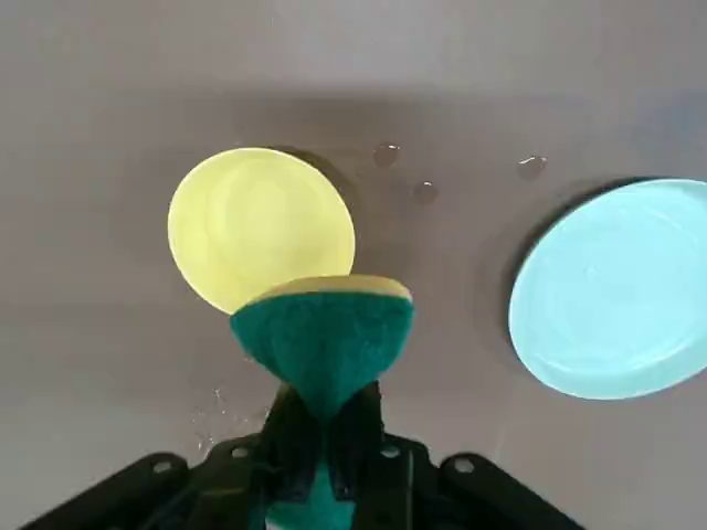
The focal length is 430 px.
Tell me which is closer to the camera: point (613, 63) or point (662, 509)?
point (613, 63)

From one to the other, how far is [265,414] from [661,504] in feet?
1.35

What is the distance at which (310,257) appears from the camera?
1.041 feet

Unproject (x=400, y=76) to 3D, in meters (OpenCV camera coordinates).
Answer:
(0.028, -0.123, 0.271)

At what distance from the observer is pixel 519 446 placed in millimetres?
403

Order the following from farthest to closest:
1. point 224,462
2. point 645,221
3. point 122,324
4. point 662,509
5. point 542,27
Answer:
point 662,509
point 122,324
point 645,221
point 542,27
point 224,462

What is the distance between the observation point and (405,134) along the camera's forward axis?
0.29 meters

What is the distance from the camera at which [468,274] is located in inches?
12.92

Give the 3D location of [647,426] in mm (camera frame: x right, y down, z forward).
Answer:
(268, 145, 389)

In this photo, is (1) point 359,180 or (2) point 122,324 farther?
(2) point 122,324

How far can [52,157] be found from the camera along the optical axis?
0.974 ft

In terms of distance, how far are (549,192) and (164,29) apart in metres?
0.28

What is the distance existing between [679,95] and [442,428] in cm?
31.5

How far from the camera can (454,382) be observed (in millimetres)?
372

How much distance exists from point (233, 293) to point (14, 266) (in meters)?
0.18

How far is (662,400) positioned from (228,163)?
0.41m

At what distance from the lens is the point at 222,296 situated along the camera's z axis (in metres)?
0.30

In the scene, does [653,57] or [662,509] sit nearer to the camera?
[653,57]

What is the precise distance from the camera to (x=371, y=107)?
28.0 cm

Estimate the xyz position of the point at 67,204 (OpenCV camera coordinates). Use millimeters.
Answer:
(-213, -48, 312)

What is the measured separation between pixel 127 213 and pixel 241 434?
226 mm

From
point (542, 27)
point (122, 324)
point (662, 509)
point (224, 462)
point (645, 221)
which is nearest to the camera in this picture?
point (224, 462)

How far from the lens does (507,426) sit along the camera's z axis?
39.3cm
